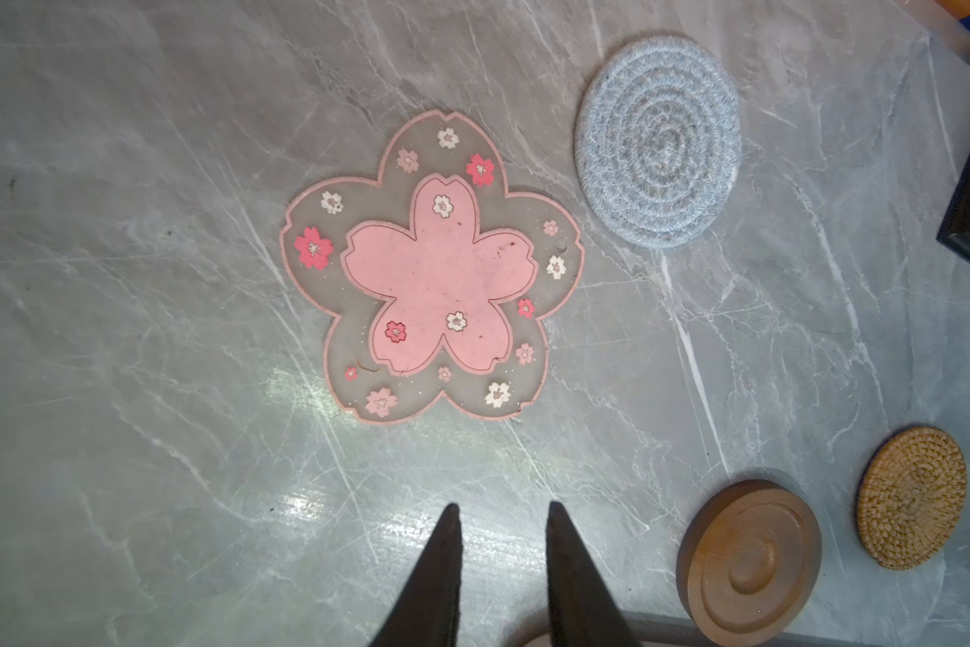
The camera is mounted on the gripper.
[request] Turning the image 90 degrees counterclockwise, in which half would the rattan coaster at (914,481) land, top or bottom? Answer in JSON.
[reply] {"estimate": "top"}
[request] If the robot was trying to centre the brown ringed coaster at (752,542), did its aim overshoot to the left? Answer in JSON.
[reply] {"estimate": "yes"}
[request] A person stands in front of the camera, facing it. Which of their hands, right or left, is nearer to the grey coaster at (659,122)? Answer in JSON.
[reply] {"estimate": "left"}
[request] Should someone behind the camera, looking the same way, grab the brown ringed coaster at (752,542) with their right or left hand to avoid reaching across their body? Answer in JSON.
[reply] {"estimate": "right"}
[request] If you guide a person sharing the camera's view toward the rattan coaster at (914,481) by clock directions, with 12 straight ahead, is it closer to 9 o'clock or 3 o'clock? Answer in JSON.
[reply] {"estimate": "3 o'clock"}
